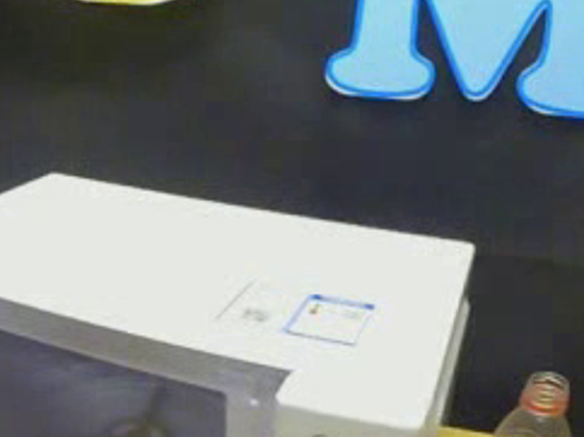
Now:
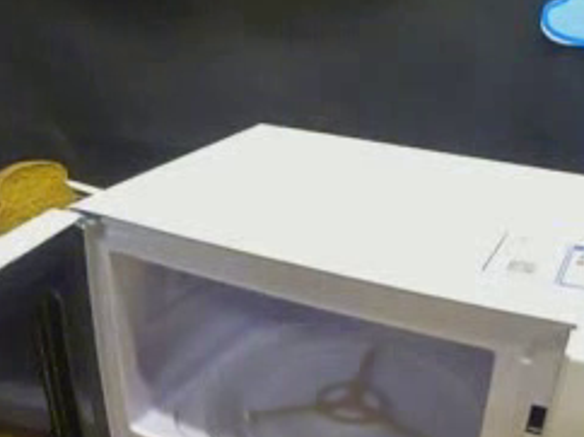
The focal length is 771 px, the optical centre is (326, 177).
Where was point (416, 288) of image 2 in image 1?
[151, 335]
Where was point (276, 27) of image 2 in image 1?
[83, 74]
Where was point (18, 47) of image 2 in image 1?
out of view
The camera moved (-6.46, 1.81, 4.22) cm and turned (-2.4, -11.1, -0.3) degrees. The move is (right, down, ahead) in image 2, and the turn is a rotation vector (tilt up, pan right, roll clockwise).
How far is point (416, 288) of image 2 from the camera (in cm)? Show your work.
In image 1: (151, 335)
Lens distortion: too large to triangulate
Estimated depth: about 40.1 cm
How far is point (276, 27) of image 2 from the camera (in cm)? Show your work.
In image 1: (83, 74)
Lens distortion: too large to triangulate
Estimated depth: about 85.3 cm
